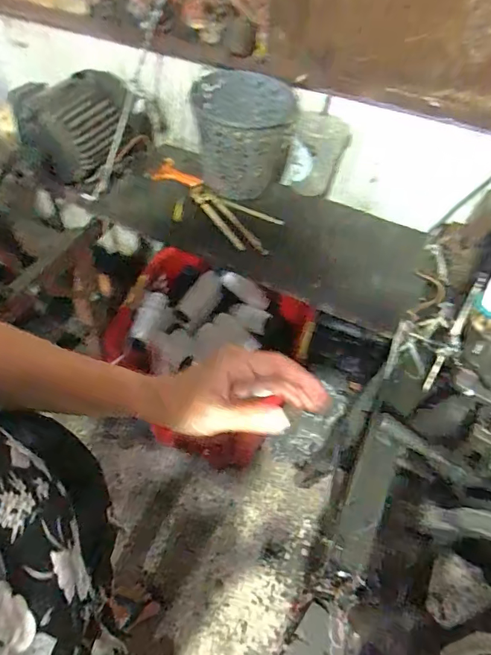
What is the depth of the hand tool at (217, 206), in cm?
94.3
